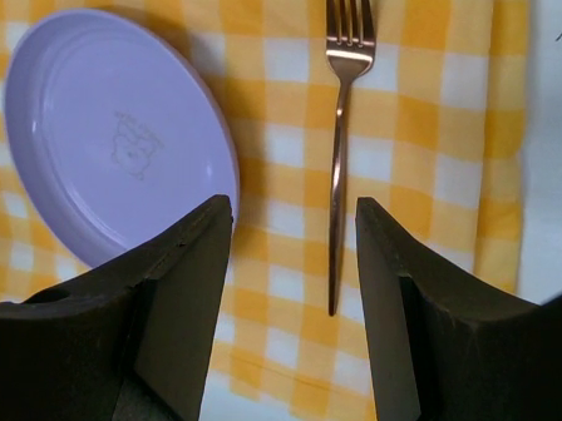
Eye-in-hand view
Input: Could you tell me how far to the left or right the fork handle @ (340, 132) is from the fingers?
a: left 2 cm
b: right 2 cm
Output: b
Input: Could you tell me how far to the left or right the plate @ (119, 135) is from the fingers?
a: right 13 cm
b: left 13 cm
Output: b
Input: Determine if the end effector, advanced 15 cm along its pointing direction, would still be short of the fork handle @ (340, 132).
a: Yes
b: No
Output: b
